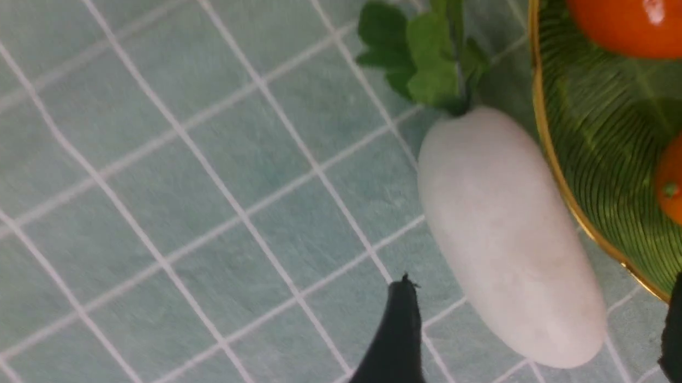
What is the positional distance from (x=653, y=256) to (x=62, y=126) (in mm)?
280

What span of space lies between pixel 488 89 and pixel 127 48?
0.542ft

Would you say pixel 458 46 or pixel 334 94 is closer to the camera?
pixel 458 46

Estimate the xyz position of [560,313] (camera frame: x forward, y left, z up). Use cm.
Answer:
(19.3, -8.7, -4.8)

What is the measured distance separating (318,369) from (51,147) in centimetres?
15.6

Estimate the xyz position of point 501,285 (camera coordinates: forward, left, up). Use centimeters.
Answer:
(19.2, -6.3, -3.7)

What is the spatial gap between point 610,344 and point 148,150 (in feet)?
0.83

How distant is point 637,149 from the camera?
0.24 m

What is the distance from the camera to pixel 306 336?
23.6 cm

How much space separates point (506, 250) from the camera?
18.7 centimetres

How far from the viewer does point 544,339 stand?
0.20m

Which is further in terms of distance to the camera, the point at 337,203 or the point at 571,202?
the point at 337,203

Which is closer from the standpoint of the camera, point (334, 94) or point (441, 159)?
point (441, 159)

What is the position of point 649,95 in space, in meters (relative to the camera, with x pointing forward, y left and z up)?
(0.246, -0.154, 0.048)

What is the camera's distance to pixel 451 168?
0.19 metres

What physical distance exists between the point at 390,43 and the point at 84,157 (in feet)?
0.47

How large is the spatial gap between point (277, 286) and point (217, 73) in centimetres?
10.1

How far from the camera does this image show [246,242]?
23.0cm

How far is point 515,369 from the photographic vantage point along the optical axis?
0.831 feet

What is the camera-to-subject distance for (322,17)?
228 mm

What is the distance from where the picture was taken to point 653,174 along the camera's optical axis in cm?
24.5
